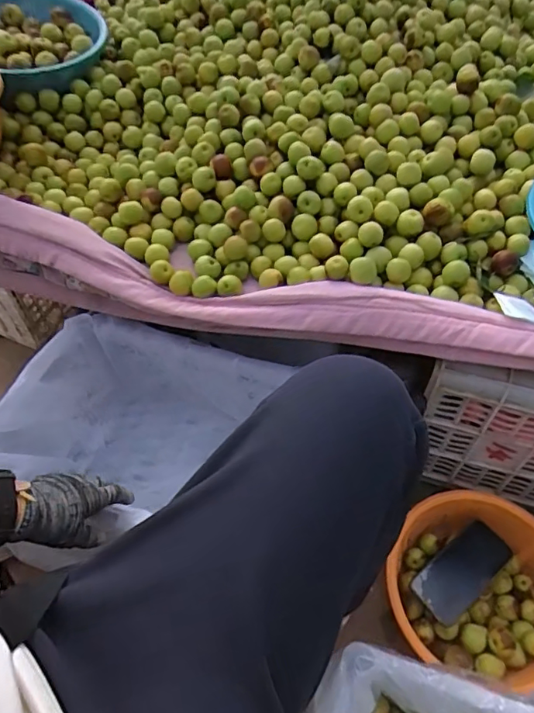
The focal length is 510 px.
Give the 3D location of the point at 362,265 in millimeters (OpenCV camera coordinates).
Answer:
(122, -114, 642)

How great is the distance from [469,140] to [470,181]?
0.074 m

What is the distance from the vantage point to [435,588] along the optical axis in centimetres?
72.1

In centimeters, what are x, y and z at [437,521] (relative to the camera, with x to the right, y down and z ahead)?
(27.2, 26.3, 79.6)

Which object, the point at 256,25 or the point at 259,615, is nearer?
the point at 259,615

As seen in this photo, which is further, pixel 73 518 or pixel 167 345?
pixel 167 345

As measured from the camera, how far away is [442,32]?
0.827 metres

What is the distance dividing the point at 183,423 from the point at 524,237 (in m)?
0.613

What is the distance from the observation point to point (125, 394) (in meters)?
0.922

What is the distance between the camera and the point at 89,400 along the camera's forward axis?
878mm

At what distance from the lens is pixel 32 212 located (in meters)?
0.745

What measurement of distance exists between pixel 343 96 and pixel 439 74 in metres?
0.169

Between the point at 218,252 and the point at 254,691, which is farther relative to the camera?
the point at 218,252

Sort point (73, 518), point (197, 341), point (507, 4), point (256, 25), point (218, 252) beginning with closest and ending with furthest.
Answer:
point (73, 518), point (218, 252), point (197, 341), point (256, 25), point (507, 4)

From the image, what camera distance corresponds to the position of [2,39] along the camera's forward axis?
905 mm

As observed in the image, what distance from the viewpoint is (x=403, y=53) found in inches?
31.14

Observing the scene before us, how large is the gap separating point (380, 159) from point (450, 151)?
11.4cm

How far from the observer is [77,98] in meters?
0.873

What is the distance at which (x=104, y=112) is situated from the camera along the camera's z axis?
2.782 ft

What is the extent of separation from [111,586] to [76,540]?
195 millimetres

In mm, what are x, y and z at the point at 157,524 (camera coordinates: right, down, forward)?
(-82, 127, 396)

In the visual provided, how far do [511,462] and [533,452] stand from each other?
48 millimetres

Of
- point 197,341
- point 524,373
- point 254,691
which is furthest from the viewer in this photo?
point 197,341
